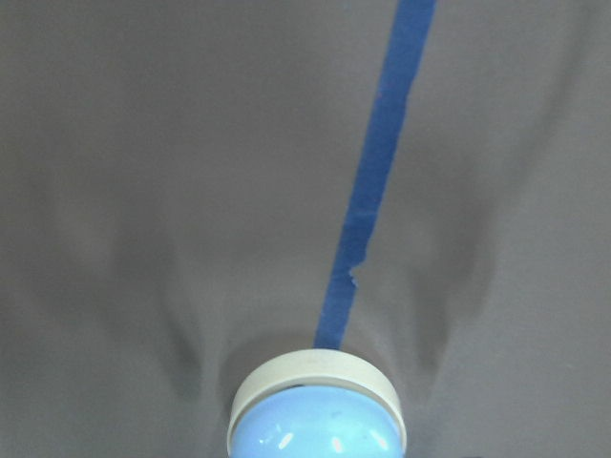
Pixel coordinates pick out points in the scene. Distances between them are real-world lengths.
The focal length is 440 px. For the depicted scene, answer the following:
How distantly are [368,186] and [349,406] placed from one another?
0.068 metres

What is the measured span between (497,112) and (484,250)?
0.043m

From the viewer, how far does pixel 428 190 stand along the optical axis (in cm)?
13.4

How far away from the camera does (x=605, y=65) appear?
0.390ft

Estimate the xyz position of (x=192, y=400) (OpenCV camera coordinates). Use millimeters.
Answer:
(-43, 64, 167)

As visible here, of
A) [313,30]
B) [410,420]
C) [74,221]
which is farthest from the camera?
[410,420]

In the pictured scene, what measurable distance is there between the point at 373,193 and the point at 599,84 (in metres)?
0.068

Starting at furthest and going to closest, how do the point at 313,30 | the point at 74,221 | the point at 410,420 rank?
the point at 410,420
the point at 74,221
the point at 313,30

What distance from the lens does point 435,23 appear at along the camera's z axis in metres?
0.116

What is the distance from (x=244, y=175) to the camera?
5.23 inches

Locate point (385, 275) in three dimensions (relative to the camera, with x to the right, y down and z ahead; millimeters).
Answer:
(26, 15, 145)

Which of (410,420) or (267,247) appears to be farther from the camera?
(410,420)

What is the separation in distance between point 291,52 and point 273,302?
7.9 cm

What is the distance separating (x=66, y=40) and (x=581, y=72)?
140 millimetres

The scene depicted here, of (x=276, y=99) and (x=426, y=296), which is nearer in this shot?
(x=276, y=99)

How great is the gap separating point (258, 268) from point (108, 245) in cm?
4.9

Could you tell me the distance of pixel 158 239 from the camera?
0.464 feet

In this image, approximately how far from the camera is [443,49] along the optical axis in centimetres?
11.8

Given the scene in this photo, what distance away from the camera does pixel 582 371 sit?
0.159 metres

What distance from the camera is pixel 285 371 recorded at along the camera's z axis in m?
0.149

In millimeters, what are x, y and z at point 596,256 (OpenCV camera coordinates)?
(93, 8, 141)

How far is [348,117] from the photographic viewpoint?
12.6 centimetres
